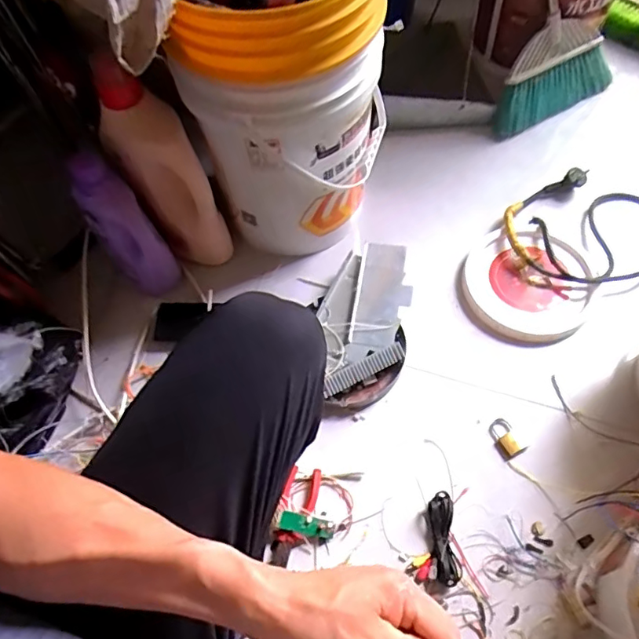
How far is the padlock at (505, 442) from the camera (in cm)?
81.7
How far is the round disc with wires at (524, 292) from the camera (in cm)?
92.8
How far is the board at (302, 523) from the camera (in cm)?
76.2
